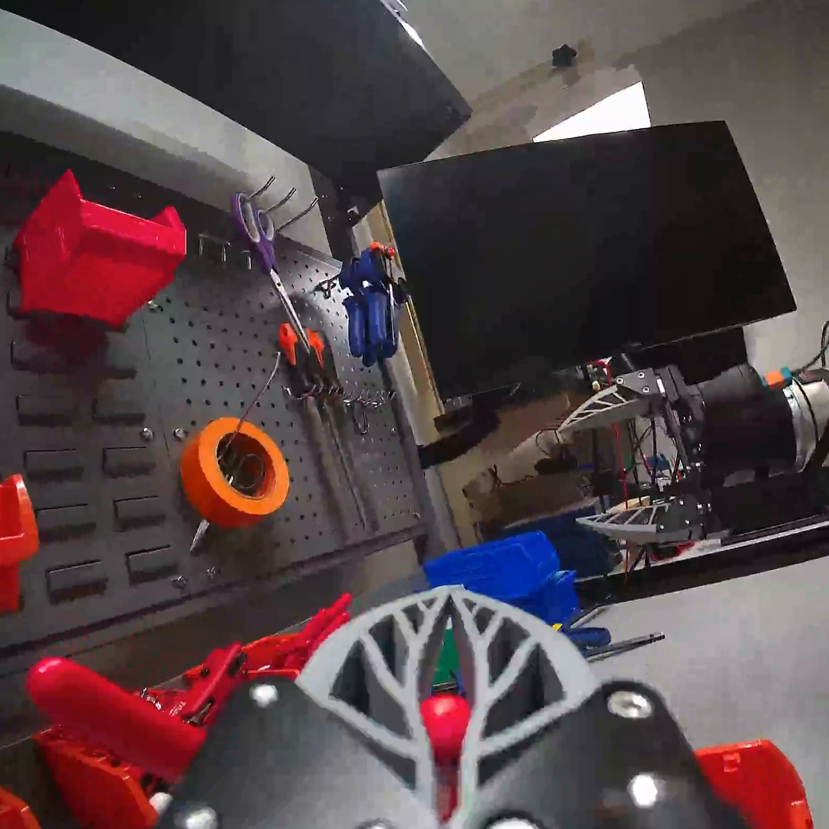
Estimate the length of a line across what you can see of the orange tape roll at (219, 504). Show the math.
True size: about 11.4 cm
Edges: (188, 497), (278, 447)
Size in pixels = sqrt((278 - 188)^2 + (497 - 447)^2) = 103 px
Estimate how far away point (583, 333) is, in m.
0.735
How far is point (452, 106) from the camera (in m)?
0.831
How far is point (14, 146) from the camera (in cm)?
41.8
